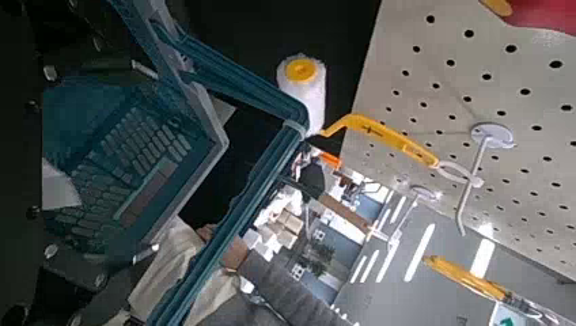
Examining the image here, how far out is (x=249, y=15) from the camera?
340mm

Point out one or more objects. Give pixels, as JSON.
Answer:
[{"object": "tube", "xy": [57, 185]}, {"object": "crate", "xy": [204, 84]}]

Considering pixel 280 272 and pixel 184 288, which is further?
pixel 280 272

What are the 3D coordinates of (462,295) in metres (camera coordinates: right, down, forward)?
(1.796, 1.346, 3.042)

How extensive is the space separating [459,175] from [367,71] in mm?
174

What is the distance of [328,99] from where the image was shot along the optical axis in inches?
15.79

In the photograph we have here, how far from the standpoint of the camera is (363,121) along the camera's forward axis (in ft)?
0.91

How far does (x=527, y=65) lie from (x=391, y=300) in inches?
163.23

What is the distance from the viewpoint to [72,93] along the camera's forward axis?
1.017ft

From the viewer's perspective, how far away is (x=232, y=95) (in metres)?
0.22

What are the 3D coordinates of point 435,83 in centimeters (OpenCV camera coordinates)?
(13.1, -7.5, 26.5)

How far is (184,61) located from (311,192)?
10.67 inches

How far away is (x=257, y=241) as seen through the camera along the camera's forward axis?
1.25 metres

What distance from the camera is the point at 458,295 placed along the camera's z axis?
10.102 ft

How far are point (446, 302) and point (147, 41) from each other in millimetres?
3780

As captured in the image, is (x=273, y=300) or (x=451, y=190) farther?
(x=273, y=300)

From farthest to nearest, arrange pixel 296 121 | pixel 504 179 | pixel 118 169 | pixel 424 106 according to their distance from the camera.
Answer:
pixel 118 169, pixel 504 179, pixel 424 106, pixel 296 121

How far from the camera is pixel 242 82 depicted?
0.20 m
